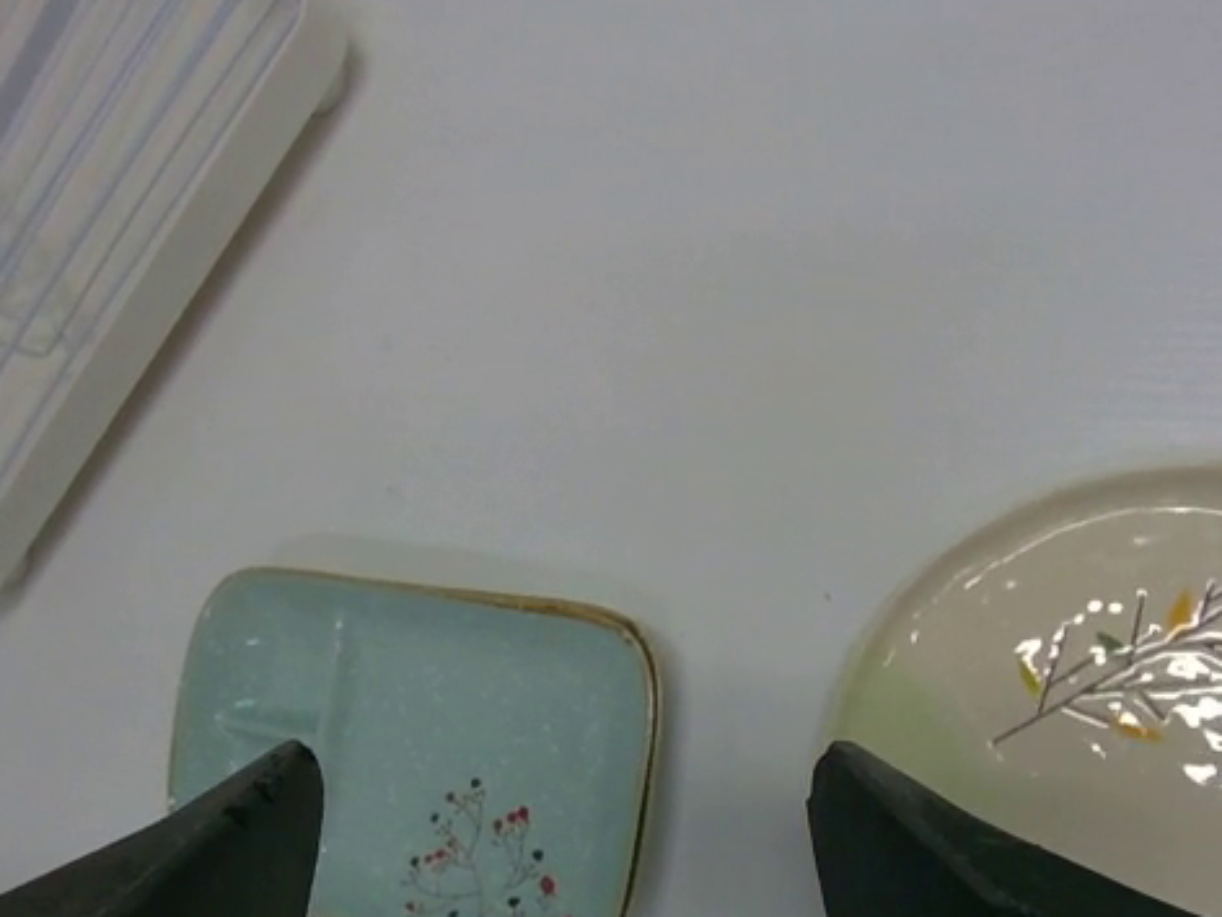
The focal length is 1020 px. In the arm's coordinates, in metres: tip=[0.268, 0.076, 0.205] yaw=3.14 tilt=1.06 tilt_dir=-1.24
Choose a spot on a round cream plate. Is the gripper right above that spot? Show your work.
Round cream plate: pixel (1137, 674)
Going straight down, the gripper lands at: (898, 750)
Error right in the picture ≈ 0.071 m
Error up in the picture ≈ 0.022 m
Picture right, in the arm's axes = (cos(yaw), sin(yaw)) = (cos(3.14), sin(3.14)) = (-1.000, 0.002)
Picture up, in the arm's axes = (-sin(yaw), cos(yaw)) = (-0.002, -1.000)
Move = error right × picture right + error up × picture up = 0.071 × (-1.000, 0.002) + 0.022 × (-0.002, -1.000) = (-0.071, -0.022) m
Goal = tip + move = (0.268, 0.076) + (-0.071, -0.022) = (0.197, 0.054) m
Distance to move = √((-0.071)² + (-0.022)²) = 0.074 m
Lined up (within 0.02 m)? 0.074 ≥ 0.02, so no
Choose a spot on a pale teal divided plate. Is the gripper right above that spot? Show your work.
Pale teal divided plate: pixel (480, 726)
Going straight down, the gripper lands at: (898, 750)
Error right in the picture ≈ -0.151 m
Error up in the picture ≈ 0.011 m
Picture right, in the arm's axes = (cos(yaw), sin(yaw)) = (cos(3.14), sin(3.14)) = (-1.000, 0.002)
Picture up, in the arm's axes = (-sin(yaw), cos(yaw)) = (-0.002, -1.000)
Move = error right × picture right + error up × picture up = -0.151 × (-1.000, 0.002) + 0.011 × (-0.002, -1.000) = (0.151, -0.011) m
Goal = tip + move = (0.268, 0.076) + (0.151, -0.011) = (0.419, 0.065) m
Distance to move = √(0.151² + (-0.011)²) = 0.151 m
Lined up (within 0.02 m)? 0.151 ≥ 0.02, so no
